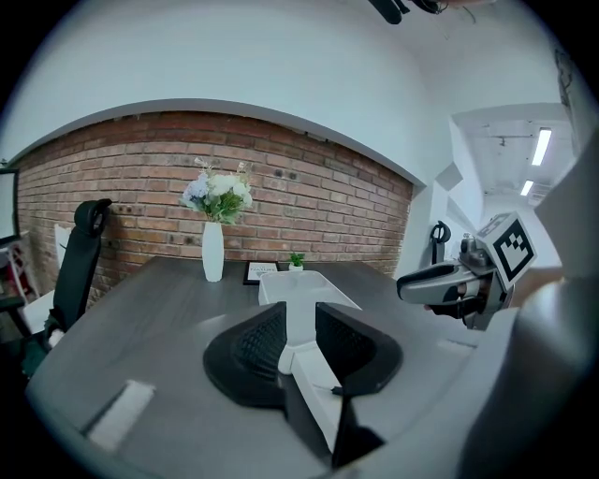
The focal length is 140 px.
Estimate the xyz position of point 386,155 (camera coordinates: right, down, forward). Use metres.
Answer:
(0.470, -0.444, 0.658)

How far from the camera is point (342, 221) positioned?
2.639 ft

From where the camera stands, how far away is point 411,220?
1.025 metres

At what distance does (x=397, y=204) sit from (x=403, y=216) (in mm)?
154

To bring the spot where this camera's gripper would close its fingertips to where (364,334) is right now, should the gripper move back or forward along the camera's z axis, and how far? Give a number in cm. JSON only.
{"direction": "back", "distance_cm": 5.5}

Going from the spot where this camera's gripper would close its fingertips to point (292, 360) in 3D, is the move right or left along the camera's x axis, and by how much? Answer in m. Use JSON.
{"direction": "left", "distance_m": 0.023}

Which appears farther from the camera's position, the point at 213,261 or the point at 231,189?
the point at 213,261

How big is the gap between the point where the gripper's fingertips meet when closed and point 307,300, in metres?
0.231

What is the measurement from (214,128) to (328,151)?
0.562 meters

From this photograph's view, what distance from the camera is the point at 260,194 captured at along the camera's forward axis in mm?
617

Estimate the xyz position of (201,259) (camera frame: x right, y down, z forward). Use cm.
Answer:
(-46.8, 11.5, 57.6)

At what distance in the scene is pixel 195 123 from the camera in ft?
1.421

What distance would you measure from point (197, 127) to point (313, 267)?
0.864 metres

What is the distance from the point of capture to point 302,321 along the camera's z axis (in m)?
0.246

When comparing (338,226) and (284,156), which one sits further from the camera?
(338,226)

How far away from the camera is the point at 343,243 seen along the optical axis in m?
0.842

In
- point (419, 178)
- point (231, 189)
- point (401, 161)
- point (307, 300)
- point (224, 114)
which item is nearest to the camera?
point (307, 300)

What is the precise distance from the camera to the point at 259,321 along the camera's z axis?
69 mm

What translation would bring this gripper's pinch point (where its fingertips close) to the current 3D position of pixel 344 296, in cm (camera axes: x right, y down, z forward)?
(10.5, 10.6, 23.3)

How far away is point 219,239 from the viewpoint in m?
0.427

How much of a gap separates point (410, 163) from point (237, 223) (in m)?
1.115

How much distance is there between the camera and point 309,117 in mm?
480

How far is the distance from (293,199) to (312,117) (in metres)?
0.378

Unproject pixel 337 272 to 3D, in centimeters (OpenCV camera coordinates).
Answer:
(18.0, 19.0, 68.8)

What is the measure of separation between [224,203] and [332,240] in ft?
1.981

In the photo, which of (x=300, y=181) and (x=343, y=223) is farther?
(x=343, y=223)

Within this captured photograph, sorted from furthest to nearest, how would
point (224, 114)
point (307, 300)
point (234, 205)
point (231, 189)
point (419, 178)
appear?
1. point (419, 178)
2. point (224, 114)
3. point (234, 205)
4. point (231, 189)
5. point (307, 300)
